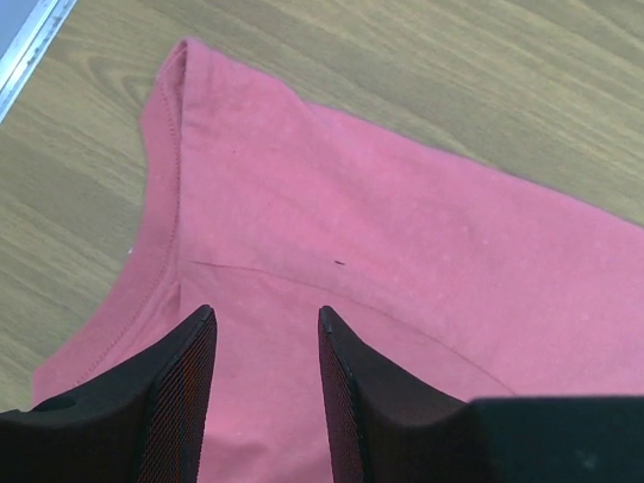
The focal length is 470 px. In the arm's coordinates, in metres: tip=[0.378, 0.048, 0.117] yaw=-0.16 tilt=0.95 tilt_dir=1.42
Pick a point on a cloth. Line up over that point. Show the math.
Cloth: at (496, 286)
Going straight down, the gripper lands at: (274, 308)
Gap right in the picture ≈ 0.119 m
Gap up in the picture ≈ 0.011 m
Picture right, in the arm's axes = (cos(yaw), sin(yaw)) = (cos(-0.16), sin(-0.16)) = (0.987, -0.159)
Picture up, in the arm's axes = (-sin(yaw), cos(yaw)) = (0.159, 0.987)
Move = gap right × picture right + gap up × picture up = 0.119 × (0.987, -0.159) + 0.011 × (0.159, 0.987) = (0.119, -0.008) m
New position = tip + move = (0.378, 0.048) + (0.119, -0.008) = (0.497, 0.040) m
Distance to move = √(0.119² + (-0.008)²) = 0.119 m
Lined up before moving (within 0.02 m)? 0.119 ≥ 0.02, so no
